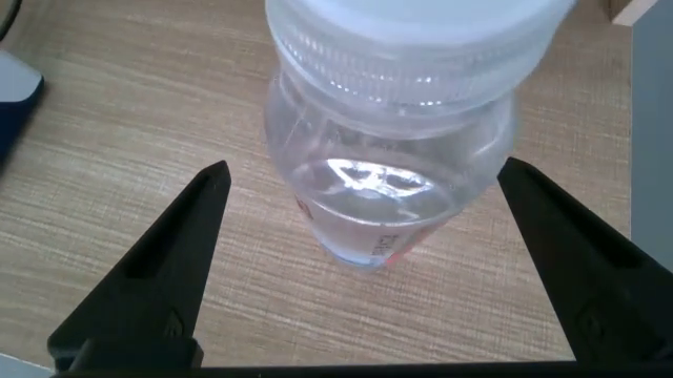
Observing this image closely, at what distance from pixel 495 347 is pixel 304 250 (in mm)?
132

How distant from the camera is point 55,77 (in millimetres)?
277

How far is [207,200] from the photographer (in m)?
0.104

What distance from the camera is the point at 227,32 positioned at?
286mm

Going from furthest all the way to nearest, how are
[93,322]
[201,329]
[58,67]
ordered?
[58,67] → [201,329] → [93,322]

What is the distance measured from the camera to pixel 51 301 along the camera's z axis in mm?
220

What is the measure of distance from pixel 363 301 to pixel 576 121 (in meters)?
0.206

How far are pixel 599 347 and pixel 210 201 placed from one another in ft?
0.351

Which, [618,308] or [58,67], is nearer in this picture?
[618,308]

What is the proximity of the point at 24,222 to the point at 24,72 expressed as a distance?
0.107 m

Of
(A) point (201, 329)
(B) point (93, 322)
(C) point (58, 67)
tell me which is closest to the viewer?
(B) point (93, 322)

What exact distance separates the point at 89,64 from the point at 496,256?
1.136 feet

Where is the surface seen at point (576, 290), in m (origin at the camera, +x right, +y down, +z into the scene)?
(0.059, 0.025, 0.083)

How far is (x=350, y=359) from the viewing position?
0.205m

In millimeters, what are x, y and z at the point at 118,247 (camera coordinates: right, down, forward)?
(-148, 41, 231)

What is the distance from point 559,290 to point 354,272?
14.4 cm

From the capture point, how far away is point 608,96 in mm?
260

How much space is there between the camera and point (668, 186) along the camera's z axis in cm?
23.6

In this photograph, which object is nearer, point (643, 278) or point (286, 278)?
point (643, 278)

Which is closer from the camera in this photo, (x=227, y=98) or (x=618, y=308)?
(x=618, y=308)

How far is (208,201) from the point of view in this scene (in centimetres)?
10.5

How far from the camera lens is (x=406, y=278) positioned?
0.726 feet

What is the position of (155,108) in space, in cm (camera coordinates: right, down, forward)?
(-14.0, -6.1, 26.5)
